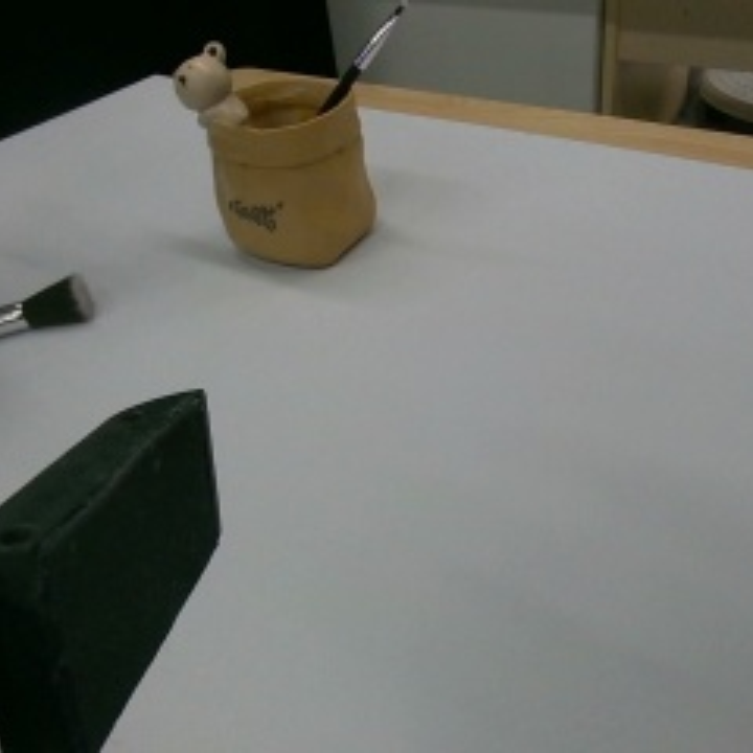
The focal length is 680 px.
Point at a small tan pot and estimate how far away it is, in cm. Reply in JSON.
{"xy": [296, 205], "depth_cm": 33.6}
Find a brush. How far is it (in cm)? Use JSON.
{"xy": [61, 305], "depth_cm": 34.2}
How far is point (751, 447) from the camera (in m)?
0.245
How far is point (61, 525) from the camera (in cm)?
6.3
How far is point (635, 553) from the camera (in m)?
0.216
